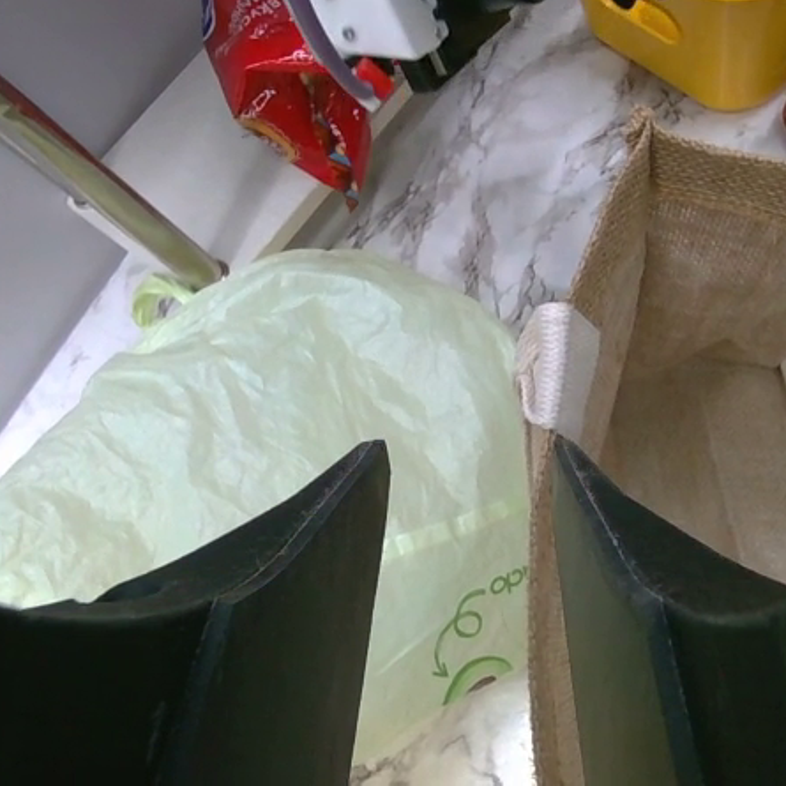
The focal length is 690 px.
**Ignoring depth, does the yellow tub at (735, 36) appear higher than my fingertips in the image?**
yes

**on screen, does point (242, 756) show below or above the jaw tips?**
below

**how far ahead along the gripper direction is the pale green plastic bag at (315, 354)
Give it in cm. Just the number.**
15.5

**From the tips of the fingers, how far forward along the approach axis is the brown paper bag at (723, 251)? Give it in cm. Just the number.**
11.5

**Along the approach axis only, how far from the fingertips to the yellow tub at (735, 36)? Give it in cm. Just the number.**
35.8

